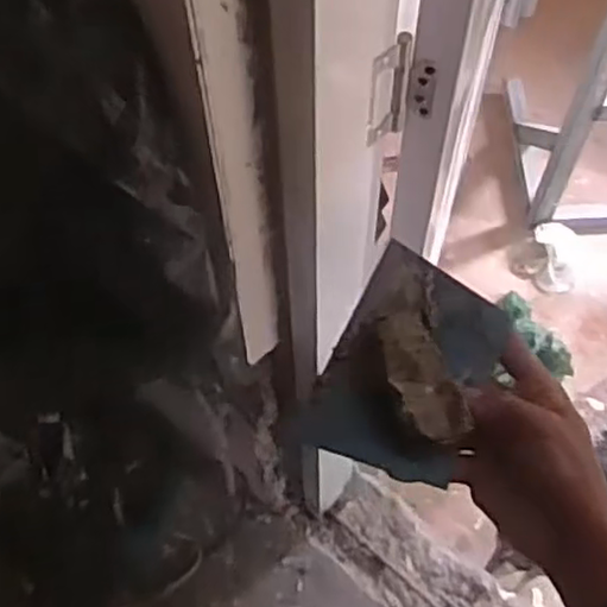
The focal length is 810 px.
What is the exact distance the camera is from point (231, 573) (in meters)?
1.474

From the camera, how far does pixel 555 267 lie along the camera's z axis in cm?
201.4

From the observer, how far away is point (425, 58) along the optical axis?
1.932ft

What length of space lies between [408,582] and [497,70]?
1567mm

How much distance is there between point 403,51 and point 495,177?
5.170 ft

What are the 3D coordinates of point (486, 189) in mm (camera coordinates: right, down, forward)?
(481, -300, 2079)

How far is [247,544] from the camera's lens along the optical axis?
148.8 cm

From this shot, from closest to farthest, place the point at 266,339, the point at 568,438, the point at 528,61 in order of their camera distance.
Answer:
the point at 568,438 → the point at 266,339 → the point at 528,61

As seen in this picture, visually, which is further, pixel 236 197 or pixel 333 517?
pixel 333 517

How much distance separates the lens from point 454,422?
0.479 m

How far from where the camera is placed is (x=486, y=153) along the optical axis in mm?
2088

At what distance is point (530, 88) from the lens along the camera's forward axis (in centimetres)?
237.7

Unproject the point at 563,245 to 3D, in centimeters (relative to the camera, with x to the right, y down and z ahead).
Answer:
(66.8, -14.8, 201.8)

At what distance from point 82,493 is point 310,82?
0.655 m

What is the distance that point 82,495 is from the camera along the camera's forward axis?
99.2cm

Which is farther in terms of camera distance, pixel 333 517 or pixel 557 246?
pixel 557 246

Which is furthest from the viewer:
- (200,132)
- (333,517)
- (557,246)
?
(557,246)

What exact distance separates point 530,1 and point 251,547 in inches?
67.17

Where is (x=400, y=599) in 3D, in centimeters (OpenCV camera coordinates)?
(17.3, 51.1, 145.6)

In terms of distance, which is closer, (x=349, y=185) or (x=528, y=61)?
(x=349, y=185)

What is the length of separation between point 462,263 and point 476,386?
1.574 metres

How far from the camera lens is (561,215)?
202.8cm

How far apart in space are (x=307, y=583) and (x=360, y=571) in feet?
0.309
